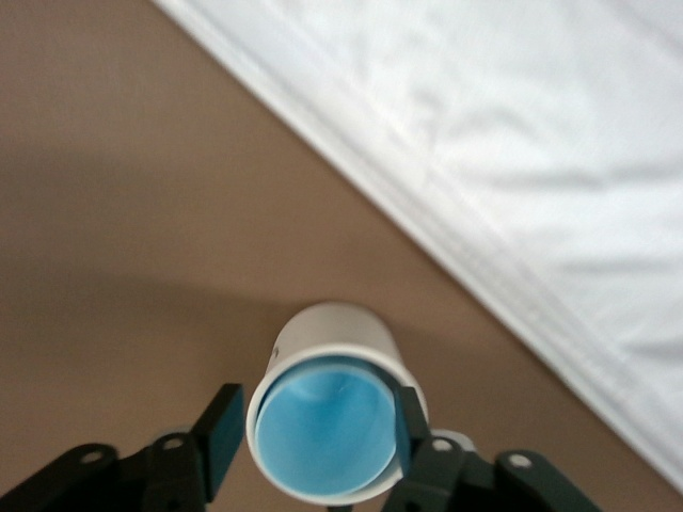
what is distance of the surface at column 54, row 214 to the camera
Roughly is fine. Say it as you would aloud. -> Eleven inches
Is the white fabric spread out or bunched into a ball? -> The white fabric is spread out.
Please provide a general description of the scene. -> A cup with a pale exterior and a blue interior is positioned between the black fingers of a gripper, above a brown surface. A white fabric covers the upper right part of the view.
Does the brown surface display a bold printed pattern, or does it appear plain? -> The brown surface appears plain, with no bold printed pattern.
